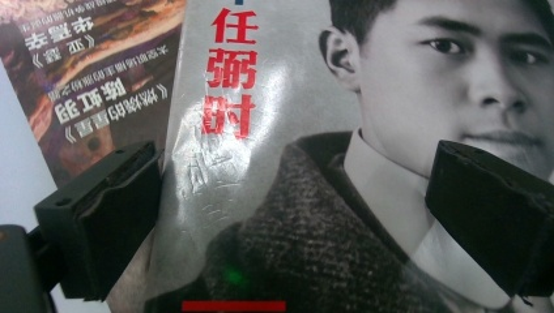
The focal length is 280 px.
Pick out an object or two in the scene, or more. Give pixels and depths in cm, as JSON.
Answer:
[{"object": "portrait cover", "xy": [275, 131], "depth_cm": 9.4}, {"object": "brown-covered magazine", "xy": [79, 78], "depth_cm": 10.6}]

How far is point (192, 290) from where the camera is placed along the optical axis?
0.081 metres

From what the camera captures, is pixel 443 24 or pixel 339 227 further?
pixel 443 24

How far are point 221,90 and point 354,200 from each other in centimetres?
5.7

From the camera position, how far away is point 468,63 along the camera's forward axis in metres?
0.105

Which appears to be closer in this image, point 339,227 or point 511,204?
point 511,204

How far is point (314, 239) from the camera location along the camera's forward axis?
3.38 inches

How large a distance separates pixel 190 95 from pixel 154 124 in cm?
2.0

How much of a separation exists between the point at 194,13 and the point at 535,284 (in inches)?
5.45

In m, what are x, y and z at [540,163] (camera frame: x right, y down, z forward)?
(0.092, 0.003, 0.098)

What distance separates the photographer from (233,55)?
3.92 inches

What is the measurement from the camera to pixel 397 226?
0.292 ft

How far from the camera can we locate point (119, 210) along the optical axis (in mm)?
69

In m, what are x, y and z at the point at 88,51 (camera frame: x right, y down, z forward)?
(-0.074, -0.041, 0.110)

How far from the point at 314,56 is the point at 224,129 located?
4.3 centimetres

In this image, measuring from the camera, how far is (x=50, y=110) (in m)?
0.102

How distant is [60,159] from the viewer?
97mm
